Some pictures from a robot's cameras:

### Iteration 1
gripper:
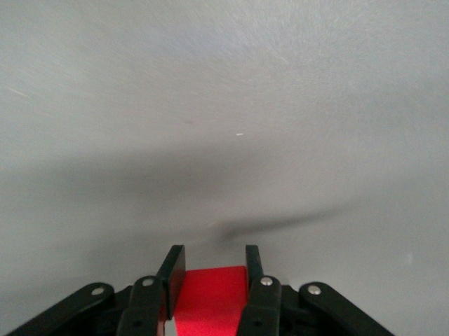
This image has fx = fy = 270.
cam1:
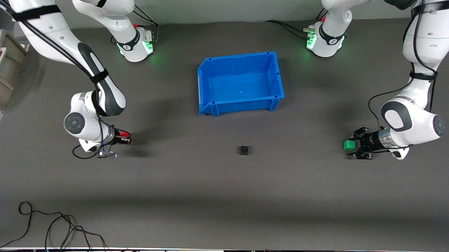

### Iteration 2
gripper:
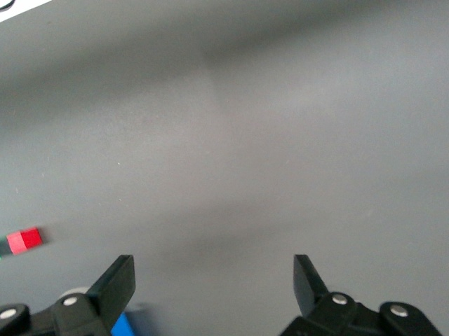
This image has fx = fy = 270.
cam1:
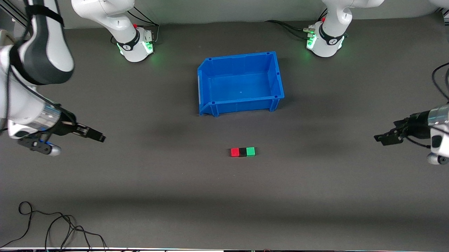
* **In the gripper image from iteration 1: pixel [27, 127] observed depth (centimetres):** 16.9
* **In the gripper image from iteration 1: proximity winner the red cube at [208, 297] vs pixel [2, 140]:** red cube at [208, 297]
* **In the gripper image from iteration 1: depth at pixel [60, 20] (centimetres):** 15.5
